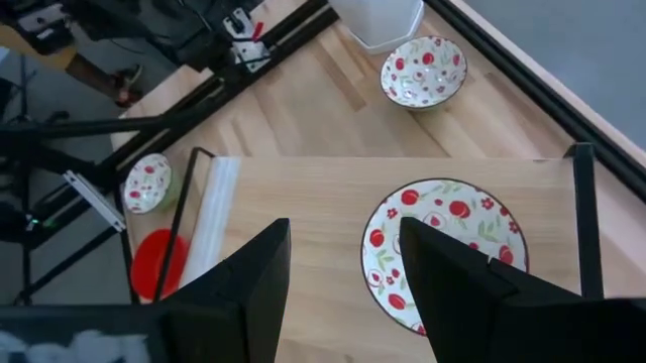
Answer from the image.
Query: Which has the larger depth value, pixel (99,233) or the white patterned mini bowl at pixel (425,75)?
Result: pixel (99,233)
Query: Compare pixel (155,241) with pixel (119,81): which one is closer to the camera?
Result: pixel (155,241)
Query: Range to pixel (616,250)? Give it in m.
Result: approx. 0.36 m
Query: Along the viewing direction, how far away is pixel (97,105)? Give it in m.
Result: approx. 2.47 m
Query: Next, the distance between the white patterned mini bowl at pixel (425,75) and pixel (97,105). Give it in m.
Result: approx. 2.73 m
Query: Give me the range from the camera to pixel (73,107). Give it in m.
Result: approx. 2.58 m
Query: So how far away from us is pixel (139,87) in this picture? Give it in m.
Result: approx. 2.35 m
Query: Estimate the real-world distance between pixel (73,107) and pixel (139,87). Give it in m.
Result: approx. 0.71 m
